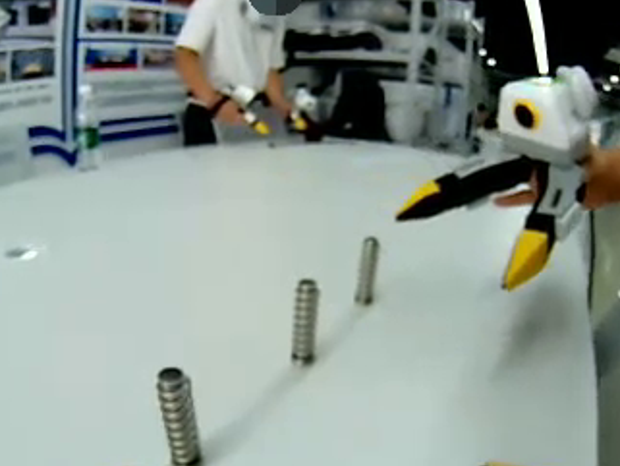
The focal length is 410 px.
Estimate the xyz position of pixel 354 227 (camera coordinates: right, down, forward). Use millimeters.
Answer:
(60, -8, 555)

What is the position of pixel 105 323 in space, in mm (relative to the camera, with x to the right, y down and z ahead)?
(-161, 68, 288)

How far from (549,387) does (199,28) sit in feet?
4.65

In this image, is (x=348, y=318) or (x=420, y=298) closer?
(x=348, y=318)

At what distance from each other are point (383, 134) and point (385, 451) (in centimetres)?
225.7

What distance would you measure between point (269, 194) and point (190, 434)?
0.56 meters

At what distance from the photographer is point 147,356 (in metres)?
0.26

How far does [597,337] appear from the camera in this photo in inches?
12.39

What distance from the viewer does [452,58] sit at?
2905 millimetres

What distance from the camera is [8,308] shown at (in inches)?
11.57

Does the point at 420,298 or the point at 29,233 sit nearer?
the point at 420,298

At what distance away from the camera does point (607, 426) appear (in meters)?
0.23

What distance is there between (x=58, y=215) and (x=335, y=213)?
43.5 cm

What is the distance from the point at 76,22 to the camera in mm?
1756

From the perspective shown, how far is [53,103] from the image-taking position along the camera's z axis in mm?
1805

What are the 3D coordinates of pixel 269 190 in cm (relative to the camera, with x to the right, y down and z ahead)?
(-7.3, -7.8, 74.1)

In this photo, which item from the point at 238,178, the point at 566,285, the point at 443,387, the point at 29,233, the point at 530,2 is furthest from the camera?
the point at 530,2

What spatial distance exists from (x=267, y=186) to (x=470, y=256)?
16.32 inches

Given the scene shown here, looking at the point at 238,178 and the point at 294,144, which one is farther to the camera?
the point at 294,144

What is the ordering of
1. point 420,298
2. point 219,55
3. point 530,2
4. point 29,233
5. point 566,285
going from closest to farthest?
point 420,298
point 566,285
point 29,233
point 219,55
point 530,2

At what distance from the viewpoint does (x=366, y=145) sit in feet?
5.17

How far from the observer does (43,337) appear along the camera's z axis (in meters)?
0.26

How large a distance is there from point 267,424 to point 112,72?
2405 mm
